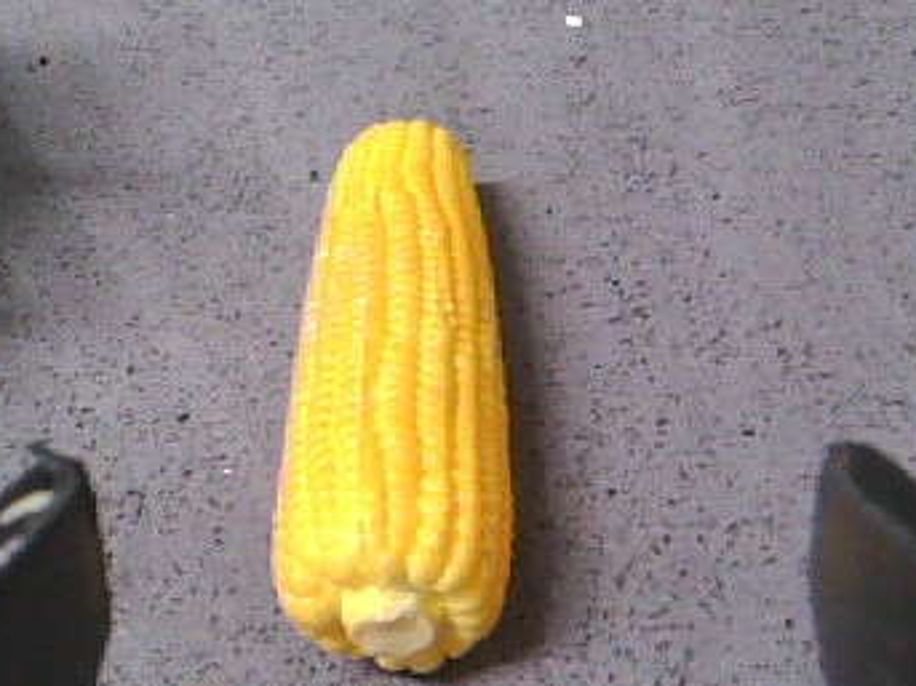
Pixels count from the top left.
<question>how much further does the gripper need to advance to be level with the corn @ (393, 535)
Use m.</question>
<answer>0.120m</answer>
<question>sideways move needed to align with the corn? Use m.</question>
<answer>0.010m left</answer>
